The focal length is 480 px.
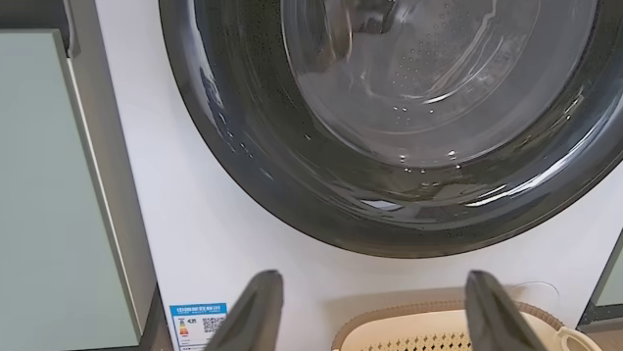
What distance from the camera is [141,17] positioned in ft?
1.429

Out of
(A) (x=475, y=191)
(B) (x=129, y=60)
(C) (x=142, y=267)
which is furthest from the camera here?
(C) (x=142, y=267)

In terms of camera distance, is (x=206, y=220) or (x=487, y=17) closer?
(x=487, y=17)

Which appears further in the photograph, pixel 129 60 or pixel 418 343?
pixel 418 343

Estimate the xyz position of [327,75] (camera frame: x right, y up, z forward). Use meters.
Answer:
(0.017, 0.097, 0.488)

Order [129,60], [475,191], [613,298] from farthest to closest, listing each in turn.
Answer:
[613,298], [475,191], [129,60]

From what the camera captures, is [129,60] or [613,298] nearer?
[129,60]

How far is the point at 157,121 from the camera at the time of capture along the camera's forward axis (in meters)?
0.481

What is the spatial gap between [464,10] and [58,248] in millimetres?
484

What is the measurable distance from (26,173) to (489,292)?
1.677 feet

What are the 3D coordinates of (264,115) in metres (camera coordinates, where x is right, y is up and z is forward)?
(-0.042, 0.055, 0.467)

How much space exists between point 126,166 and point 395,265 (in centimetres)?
32.3

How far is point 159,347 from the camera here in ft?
2.389

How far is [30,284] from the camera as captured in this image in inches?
22.17

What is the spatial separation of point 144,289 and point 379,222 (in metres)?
0.293

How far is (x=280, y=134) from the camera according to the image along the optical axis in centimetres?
47.8

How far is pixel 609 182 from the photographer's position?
0.558m

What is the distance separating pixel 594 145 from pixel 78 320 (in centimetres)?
61.8

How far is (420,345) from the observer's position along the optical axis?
60.8cm

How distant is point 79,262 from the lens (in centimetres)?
55.5

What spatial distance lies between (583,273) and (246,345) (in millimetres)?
687

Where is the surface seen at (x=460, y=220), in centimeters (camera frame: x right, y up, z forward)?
(16.5, -4.9, 51.9)

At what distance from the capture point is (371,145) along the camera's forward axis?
524mm
